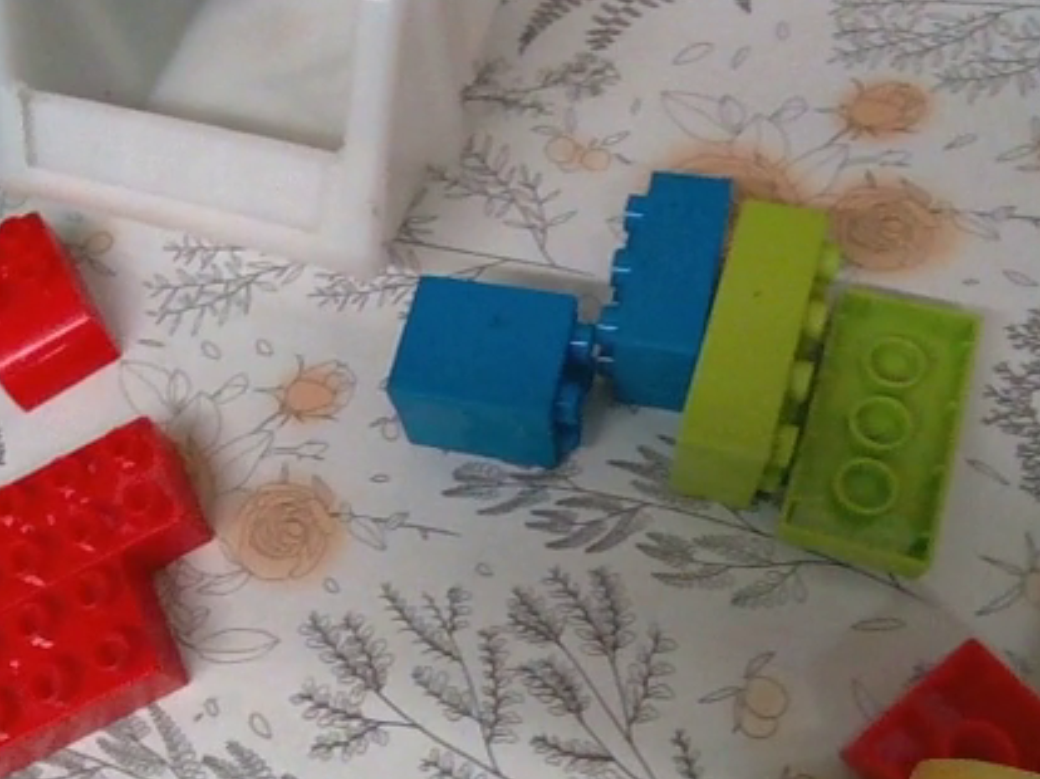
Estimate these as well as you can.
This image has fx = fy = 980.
To drag a cursor across this photo from the lime green brick at [877, 425] to the blue brick at [483, 370], which way would you move the mouse, right or left?
left

Which direction, right or left, would a camera pan that heads away from the lime green brick at [877, 425]?
left

